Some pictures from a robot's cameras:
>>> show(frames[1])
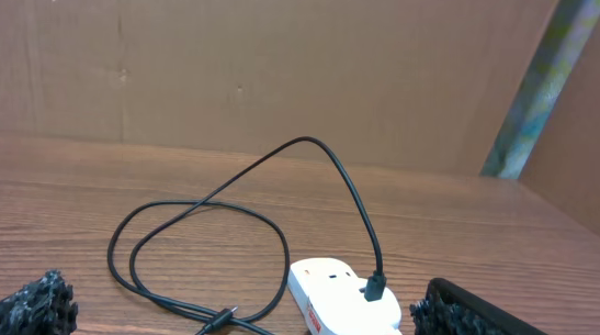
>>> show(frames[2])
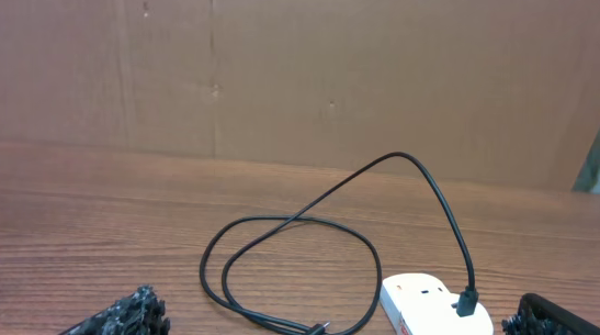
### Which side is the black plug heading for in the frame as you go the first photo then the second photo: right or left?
right

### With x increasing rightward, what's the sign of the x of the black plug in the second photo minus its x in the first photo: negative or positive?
positive

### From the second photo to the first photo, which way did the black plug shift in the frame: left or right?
left

